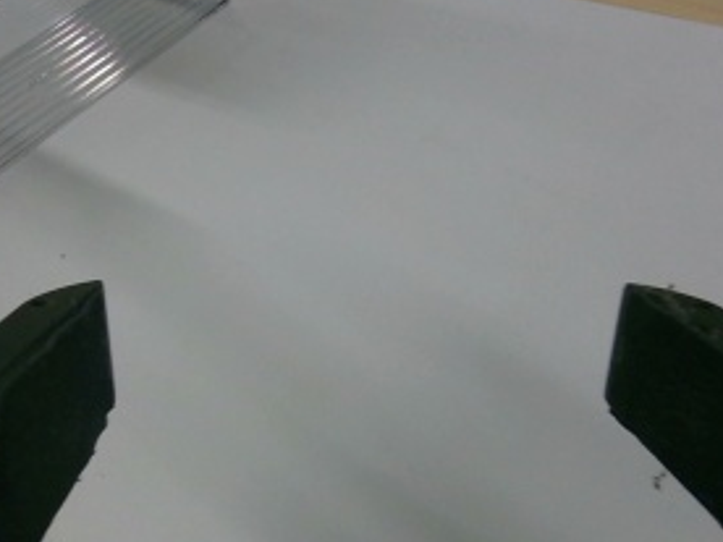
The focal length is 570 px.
Which is the far one, the surface at (533,195) or the tray located at (1,98)? Return JSON.

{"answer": "tray located at (1,98)"}

Assess if the surface at (713,378) is at a larger distance from the camera than the surface at (276,475). Return JSON.

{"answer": false}

Is the surface at (533,299) nearer the camera than the surface at (402,32) is? Return JSON.

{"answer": true}

Find the depth of the surface at (1,519). In cm, please. Return JSON.

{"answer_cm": 5.7}

camera to the surface at (43,409) distance pls
In cm, please. Return JSON.

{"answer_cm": 6.6}

Any idea how far the surface at (276,475) is from the tray located at (1,98) (cm)? Return JSON.

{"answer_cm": 28.2}

Could you work out the distance between the surface at (43,409) and the surface at (533,195) (cm)? Return JSON.

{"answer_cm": 21.3}

